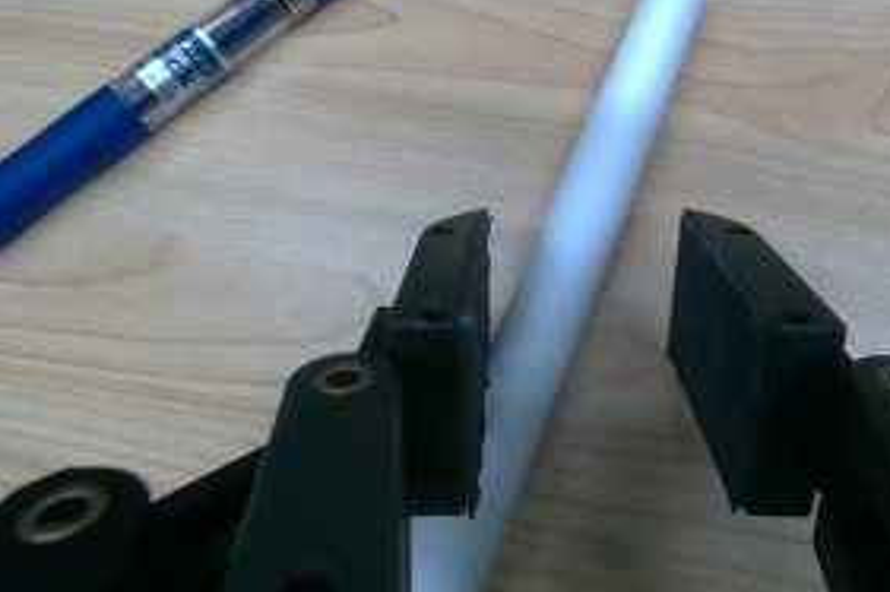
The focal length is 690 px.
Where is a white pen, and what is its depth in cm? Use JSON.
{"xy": [622, 99], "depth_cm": 12.3}
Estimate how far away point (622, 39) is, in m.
0.13
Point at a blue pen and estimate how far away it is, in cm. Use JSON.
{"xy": [166, 68], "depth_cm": 13.4}
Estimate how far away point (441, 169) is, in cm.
13.2
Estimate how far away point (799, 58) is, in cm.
13.9
